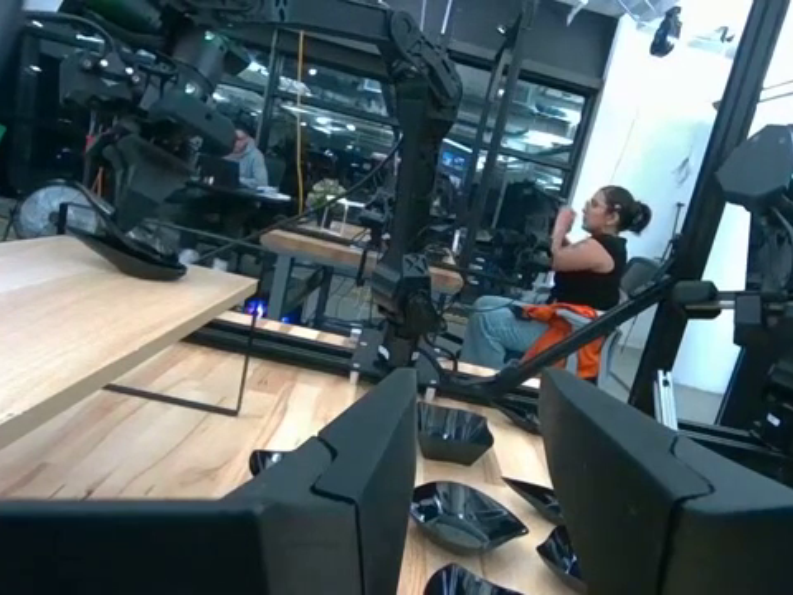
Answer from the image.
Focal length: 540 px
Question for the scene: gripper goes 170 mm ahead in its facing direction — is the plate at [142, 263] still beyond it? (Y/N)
Y.
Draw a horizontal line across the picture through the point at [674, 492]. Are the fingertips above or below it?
In the picture, the fingertips are above the point at [674, 492].
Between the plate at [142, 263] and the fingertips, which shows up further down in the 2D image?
In the 2D image, the fingertips appear further down.
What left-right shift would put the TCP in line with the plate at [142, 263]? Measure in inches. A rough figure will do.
Estimate: 10 in left.
